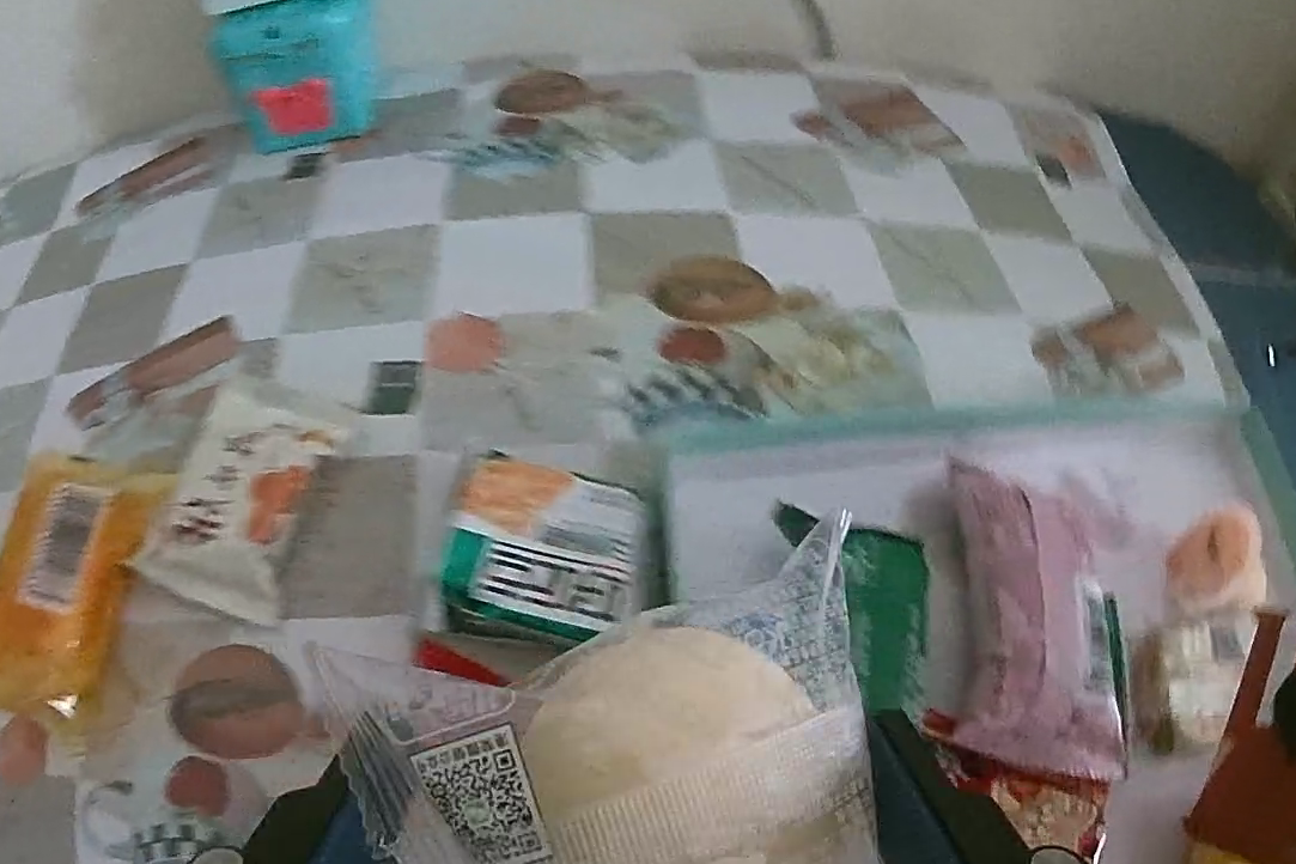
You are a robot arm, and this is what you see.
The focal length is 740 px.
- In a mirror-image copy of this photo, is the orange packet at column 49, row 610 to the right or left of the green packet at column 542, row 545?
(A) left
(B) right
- (B)
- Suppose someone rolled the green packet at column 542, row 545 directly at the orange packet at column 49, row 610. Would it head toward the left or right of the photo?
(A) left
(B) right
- (A)
